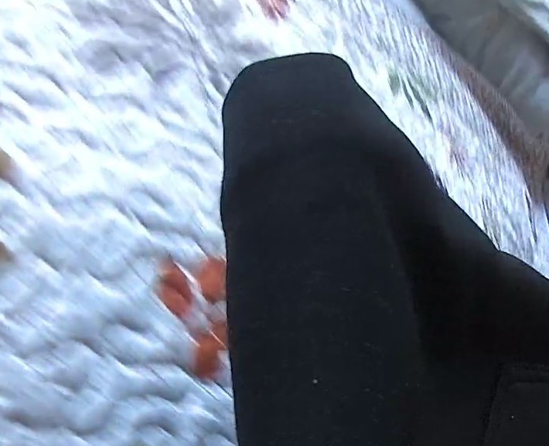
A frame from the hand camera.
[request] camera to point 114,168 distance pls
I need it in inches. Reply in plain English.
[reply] About 8.9 inches from the camera.
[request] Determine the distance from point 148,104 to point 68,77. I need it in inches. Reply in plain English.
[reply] Looks like 2.0 inches.
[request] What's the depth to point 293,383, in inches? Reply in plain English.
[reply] Looks like 3.8 inches.
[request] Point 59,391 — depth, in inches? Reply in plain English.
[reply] 6.6 inches from the camera.
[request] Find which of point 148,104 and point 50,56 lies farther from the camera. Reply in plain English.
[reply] I'd go with point 148,104.
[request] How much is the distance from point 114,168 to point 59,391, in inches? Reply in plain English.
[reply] ~4.3 inches
